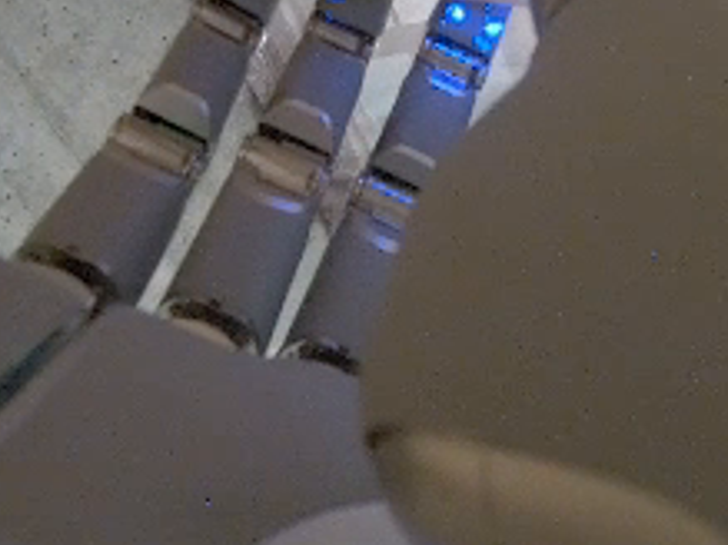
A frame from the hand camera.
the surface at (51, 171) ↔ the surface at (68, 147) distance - 2.6cm
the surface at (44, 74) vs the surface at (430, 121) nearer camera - the surface at (430, 121)
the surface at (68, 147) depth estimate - 67.2cm
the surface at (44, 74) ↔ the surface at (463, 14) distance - 60.4cm
